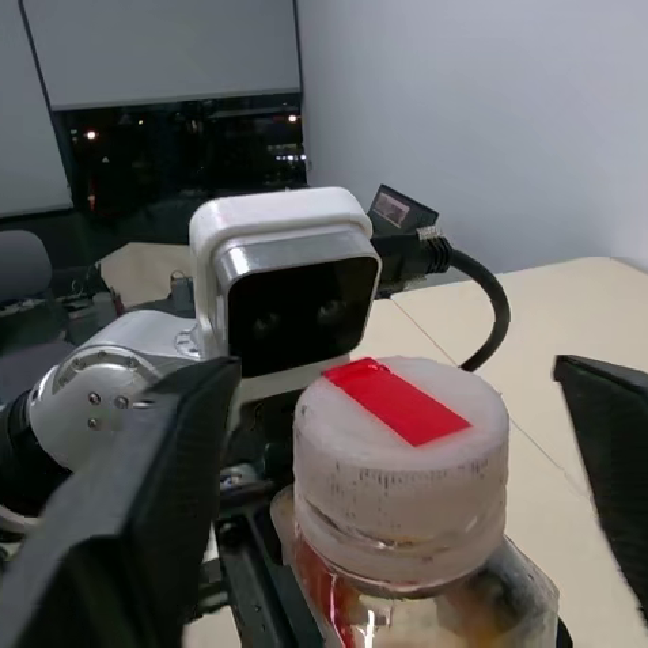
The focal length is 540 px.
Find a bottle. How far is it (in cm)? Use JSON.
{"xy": [402, 559], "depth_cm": 8.9}
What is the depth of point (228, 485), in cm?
14.8
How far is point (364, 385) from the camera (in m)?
0.11
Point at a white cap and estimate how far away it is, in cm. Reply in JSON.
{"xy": [402, 515], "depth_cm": 8.6}
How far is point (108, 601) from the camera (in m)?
0.06
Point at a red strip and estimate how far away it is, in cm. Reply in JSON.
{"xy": [402, 406], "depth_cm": 10.0}
